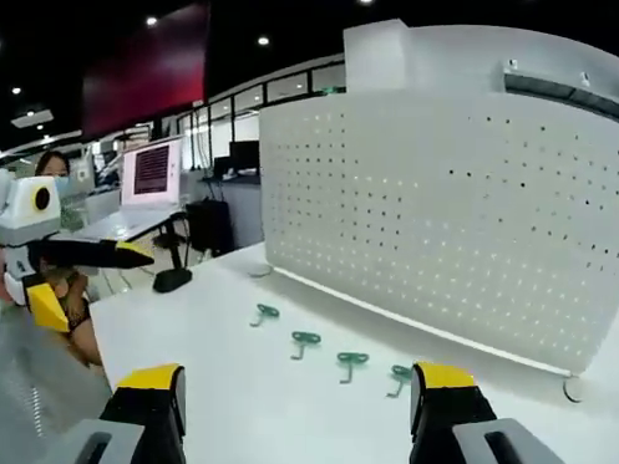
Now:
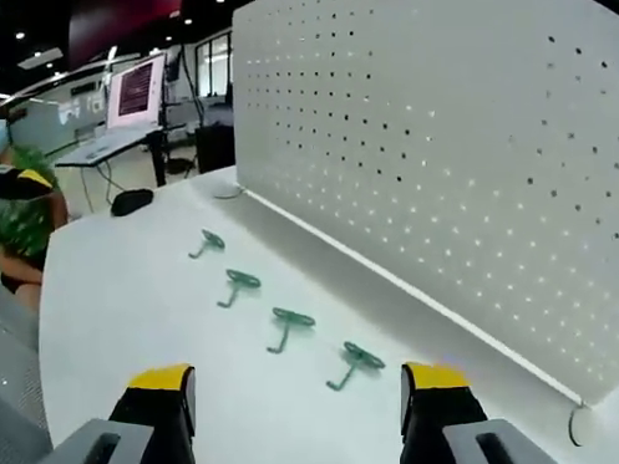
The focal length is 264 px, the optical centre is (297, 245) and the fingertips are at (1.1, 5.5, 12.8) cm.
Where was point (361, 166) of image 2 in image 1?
[366, 233]
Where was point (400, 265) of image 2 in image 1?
[406, 309]
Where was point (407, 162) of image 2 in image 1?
[401, 222]
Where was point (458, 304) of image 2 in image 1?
[456, 327]
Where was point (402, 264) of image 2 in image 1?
[407, 307]
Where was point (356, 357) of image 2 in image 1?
[401, 376]
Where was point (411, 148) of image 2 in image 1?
[403, 210]
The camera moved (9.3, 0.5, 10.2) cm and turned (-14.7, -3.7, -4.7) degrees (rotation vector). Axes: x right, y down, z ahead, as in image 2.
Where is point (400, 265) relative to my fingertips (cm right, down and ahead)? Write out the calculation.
In image 1: (406, 309)
Lens distortion: too large to triangulate
Depth by eye: about 29.6 cm
Right of the camera: about 12.2 cm
Down from the camera: about 2.4 cm
Offset = (right, down, depth) - fingertips = (12.2, 2.4, 29.6) - (1.1, 5.5, 12.8) = (11.1, -3.1, 16.8) cm
Would the fingertips close on that exact spot? no
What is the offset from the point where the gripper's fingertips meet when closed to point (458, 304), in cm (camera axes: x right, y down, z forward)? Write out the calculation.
In image 1: (456, 327)
Lens distortion: too large to triangulate
Depth by eye: about 24.7 cm
Right of the camera: about 17.8 cm
Down from the camera: about 6.5 cm
Offset = (right, down, depth) - fingertips = (17.8, 6.5, 24.7) - (1.1, 5.5, 12.8) = (16.7, 1.0, 11.9) cm
Would the fingertips close on that exact spot? no
